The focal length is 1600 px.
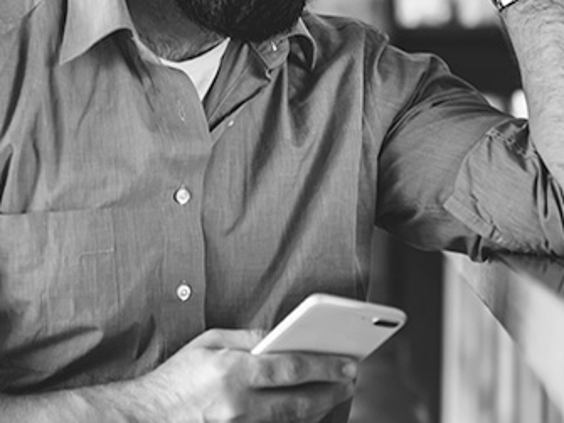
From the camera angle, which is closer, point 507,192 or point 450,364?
point 507,192

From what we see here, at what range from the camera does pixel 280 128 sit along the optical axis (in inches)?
68.2

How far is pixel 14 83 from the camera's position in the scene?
1641 millimetres

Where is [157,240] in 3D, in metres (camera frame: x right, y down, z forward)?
(-0.13, 0.03, 1.62)

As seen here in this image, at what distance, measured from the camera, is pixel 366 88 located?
1.84 m

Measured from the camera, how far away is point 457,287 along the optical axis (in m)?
4.03

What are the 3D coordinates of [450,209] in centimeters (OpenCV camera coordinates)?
(19, 0, 183)

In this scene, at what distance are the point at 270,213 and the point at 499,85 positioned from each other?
9.97ft

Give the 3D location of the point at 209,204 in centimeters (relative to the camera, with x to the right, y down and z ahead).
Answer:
(-8, -1, 167)

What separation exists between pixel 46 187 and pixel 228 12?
0.27 m

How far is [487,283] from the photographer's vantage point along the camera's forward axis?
5.17ft

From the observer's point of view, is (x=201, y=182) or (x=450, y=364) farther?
(x=450, y=364)

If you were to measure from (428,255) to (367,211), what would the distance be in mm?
2785

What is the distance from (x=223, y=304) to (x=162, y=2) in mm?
362

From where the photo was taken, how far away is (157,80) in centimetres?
169

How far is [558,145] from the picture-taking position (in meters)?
1.75

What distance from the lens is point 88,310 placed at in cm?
160

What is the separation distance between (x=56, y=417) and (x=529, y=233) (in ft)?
2.00

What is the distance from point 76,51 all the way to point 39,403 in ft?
1.31

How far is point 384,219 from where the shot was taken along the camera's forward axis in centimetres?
189
